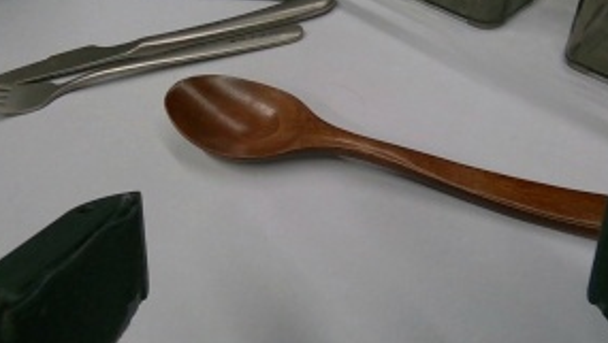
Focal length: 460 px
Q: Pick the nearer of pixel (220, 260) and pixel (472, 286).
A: pixel (472, 286)
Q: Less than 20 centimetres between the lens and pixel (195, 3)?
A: no
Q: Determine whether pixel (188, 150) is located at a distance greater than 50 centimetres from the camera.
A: no
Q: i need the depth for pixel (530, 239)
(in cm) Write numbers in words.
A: fourteen centimetres
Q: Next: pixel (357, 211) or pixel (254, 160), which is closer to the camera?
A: pixel (357, 211)
